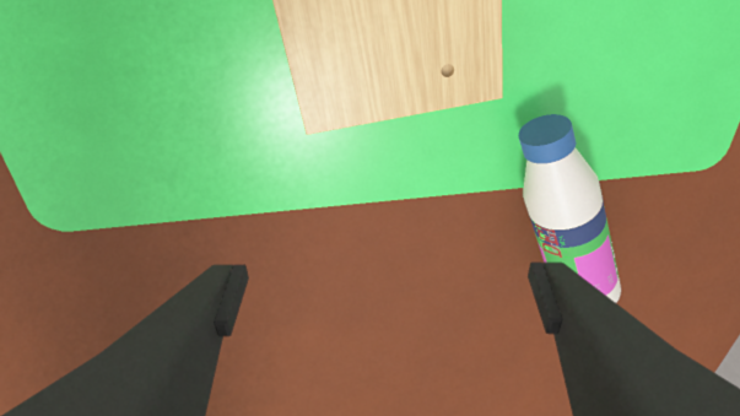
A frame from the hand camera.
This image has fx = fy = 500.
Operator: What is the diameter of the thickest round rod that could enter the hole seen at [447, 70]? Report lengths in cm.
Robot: 0.7 cm
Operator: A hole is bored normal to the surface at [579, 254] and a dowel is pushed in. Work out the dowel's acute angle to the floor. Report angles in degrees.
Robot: 77°
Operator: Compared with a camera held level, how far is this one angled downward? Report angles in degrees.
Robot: 55°
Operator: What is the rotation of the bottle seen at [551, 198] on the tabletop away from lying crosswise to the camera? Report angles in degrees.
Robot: 66°
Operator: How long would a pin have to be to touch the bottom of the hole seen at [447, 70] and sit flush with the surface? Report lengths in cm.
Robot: 0.4 cm
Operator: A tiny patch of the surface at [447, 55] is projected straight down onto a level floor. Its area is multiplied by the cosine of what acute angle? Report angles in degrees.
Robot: 0°
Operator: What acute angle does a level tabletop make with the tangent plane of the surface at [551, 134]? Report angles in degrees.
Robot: 90°
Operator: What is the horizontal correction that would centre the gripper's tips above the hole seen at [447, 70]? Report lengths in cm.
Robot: 6.5 cm
